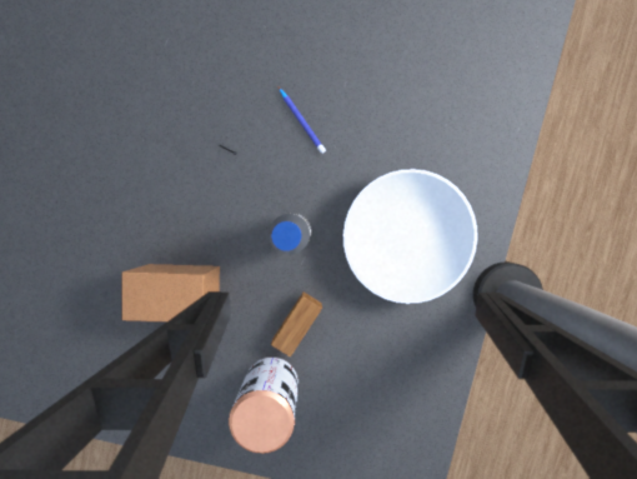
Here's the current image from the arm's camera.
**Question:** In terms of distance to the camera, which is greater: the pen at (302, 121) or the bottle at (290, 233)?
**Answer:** pen

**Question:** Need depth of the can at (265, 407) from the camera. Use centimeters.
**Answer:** 43.5

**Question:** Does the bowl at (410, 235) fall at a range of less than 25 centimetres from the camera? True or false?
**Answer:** false

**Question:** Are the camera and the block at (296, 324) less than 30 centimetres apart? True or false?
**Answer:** false

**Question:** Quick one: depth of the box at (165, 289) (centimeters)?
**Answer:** 46.0

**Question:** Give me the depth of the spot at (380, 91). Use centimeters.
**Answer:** 52.2

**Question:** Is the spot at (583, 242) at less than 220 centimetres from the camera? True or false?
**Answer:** true

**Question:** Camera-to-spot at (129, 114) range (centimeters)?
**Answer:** 52.1

